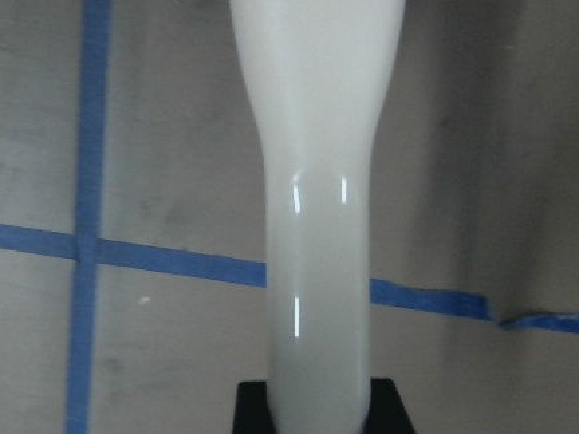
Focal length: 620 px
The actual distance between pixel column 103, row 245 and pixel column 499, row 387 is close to 16.3 centimeters.
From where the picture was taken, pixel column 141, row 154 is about 22.4 centimeters away.
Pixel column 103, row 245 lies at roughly 23.4 centimeters from the camera.
